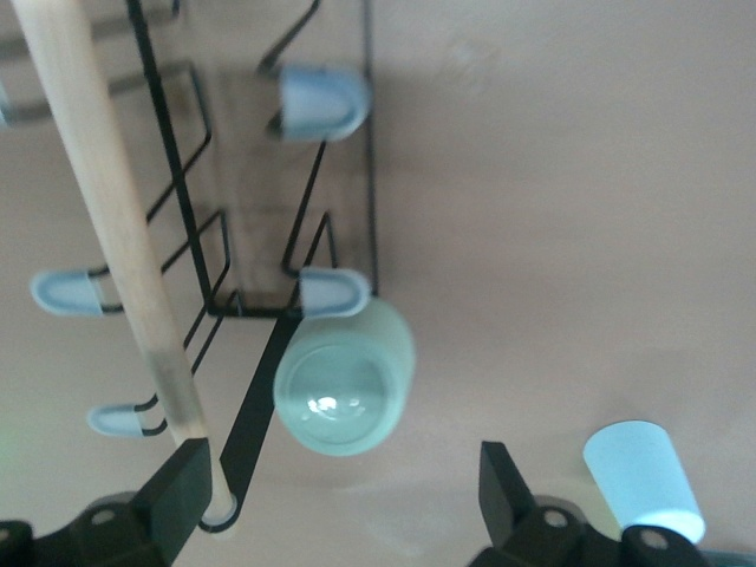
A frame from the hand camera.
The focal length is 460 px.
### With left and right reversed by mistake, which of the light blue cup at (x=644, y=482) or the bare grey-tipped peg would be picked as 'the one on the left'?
the light blue cup

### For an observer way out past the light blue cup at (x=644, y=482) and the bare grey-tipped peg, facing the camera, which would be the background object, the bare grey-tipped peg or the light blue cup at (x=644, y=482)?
the bare grey-tipped peg

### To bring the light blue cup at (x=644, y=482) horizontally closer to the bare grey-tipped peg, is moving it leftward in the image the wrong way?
no

